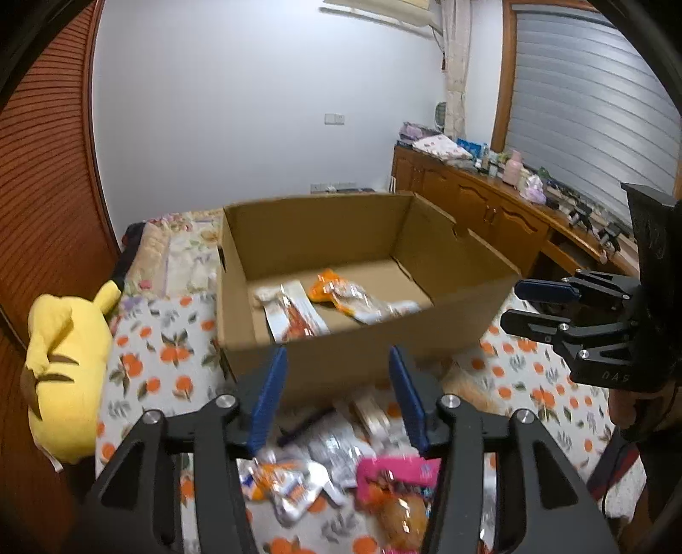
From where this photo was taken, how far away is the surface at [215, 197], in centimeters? 183.6
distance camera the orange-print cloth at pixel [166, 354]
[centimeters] 26.7
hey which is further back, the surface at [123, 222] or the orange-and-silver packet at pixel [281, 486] surface at [123, 222]
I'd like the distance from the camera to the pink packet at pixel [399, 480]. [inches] 6.5
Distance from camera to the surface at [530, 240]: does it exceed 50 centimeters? Yes.
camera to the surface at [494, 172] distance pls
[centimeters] 150.3
